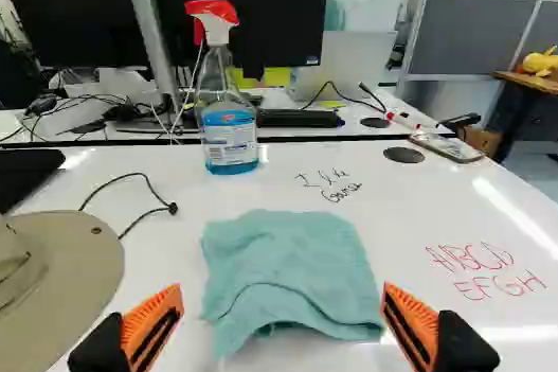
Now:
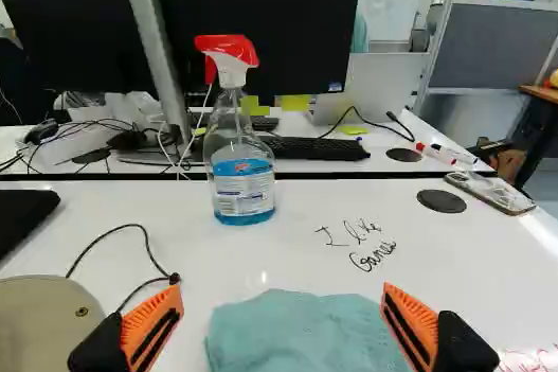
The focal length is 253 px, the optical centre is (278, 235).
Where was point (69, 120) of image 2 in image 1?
[65, 96]
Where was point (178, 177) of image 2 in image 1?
[171, 142]
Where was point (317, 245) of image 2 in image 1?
[294, 186]
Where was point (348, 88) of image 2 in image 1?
[323, 61]
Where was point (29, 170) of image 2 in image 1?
[32, 137]
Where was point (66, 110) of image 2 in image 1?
[62, 88]
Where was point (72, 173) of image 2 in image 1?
[72, 140]
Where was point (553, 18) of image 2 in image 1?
[524, 5]
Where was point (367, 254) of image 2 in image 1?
[337, 191]
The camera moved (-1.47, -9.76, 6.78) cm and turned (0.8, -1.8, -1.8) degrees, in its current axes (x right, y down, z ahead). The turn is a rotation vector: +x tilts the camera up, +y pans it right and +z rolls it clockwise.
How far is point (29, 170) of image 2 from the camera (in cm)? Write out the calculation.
In image 1: (32, 137)
Lens distortion: too large to triangulate
Depth by eye: about 55.4 cm
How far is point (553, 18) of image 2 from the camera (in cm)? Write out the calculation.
In image 1: (524, 5)
Lens distortion: too large to triangulate
Depth by eye: about 149.2 cm
